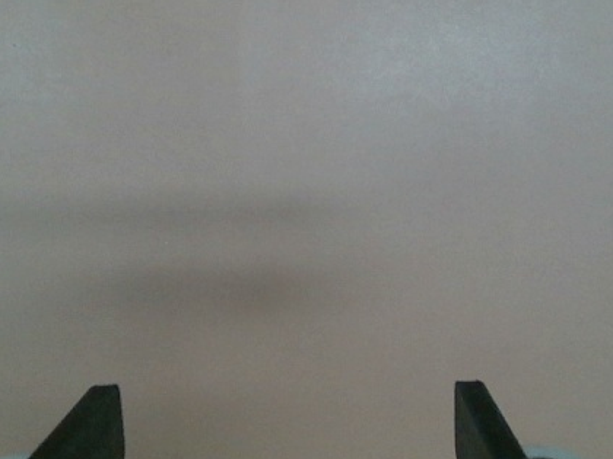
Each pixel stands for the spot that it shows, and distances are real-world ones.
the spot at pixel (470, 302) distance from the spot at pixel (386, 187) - 15.8 centimeters
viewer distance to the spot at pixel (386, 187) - 60.2 centimeters
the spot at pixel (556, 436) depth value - 64.1 centimeters
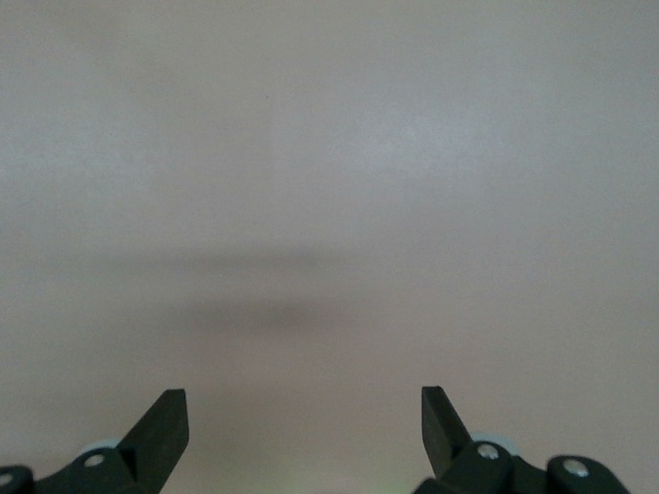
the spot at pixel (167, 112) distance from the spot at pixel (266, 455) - 56.5 centimeters
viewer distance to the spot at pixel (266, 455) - 65.8 centimeters
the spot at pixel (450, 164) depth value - 57.4 centimeters
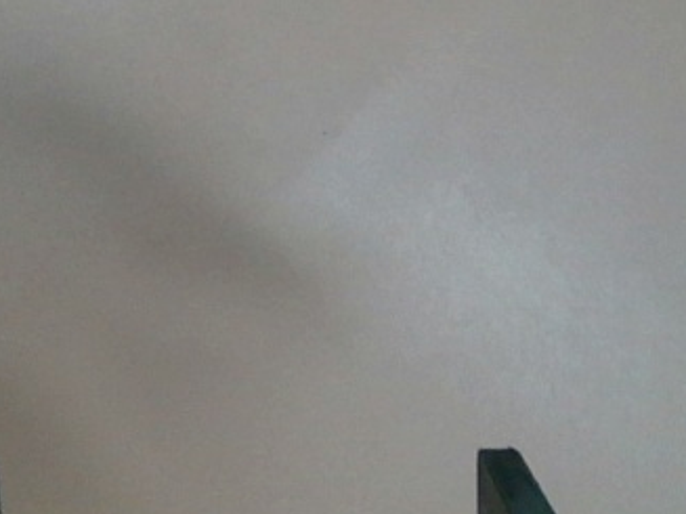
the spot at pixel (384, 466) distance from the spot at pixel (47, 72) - 36.8 centimeters
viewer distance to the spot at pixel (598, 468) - 57.3 centimeters
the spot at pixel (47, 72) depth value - 56.7 centimeters
